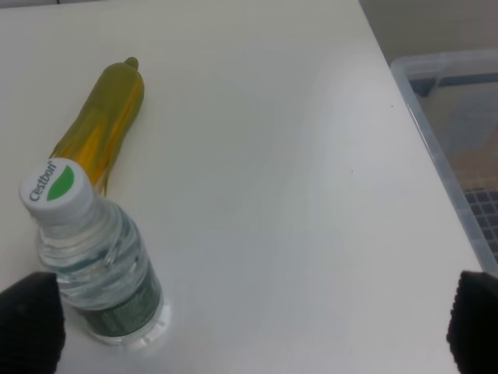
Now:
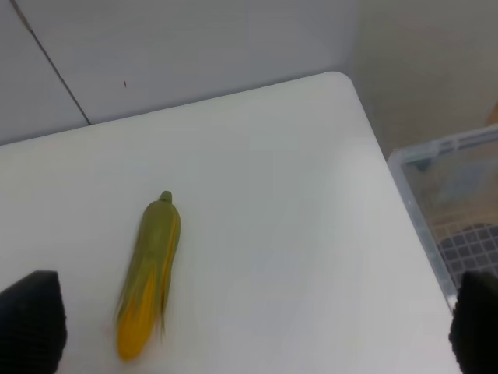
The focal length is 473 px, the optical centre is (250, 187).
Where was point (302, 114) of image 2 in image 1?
[298, 18]
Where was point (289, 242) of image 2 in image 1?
[271, 131]
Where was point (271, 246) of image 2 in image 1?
[249, 133]
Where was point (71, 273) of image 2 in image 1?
[4, 137]
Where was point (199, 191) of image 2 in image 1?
[172, 75]
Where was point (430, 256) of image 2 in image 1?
[434, 157]
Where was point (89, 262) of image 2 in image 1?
[28, 128]
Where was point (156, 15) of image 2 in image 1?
out of view
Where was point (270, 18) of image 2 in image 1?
out of view
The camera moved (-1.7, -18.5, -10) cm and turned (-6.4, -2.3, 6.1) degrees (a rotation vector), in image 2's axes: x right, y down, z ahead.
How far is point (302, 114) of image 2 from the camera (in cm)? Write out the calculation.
Same point in image 1: (298, 18)
Lens distortion: small
Without the rotation = (298, 18) rotated by (6.4, 2.3, -6.1) degrees = (298, -51)
Shift in y = -51 - 114 = -165 px
Pixels from centre = -51 - 187 = -238 px
Depth = (focal length · move down - pixels from centre · move ahead) / shift = (473 · (-18.5) - (-238) · (-10)) / (-165) = (-8750.5 - 2380) / (-165) = -11130.5 / (-165) = 67.5 cm
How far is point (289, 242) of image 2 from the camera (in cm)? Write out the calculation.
Same point in image 1: (271, 131)
Lens distortion: small
Without the rotation = (271, 131) rotated by (6.4, 2.3, -6.1) degrees = (282, 73)
Shift in y = 73 - 242 = -169 px
Pixels from centre = 73 - 187 = -114 px
Depth = (focal length · move down - pixels from centre · move ahead) / shift = (473 · (-18.5) - (-114) · (-10)) / (-169) = (-8750.5 - 1140) / (-169) = -9890.5 / (-169) = 58.5 cm
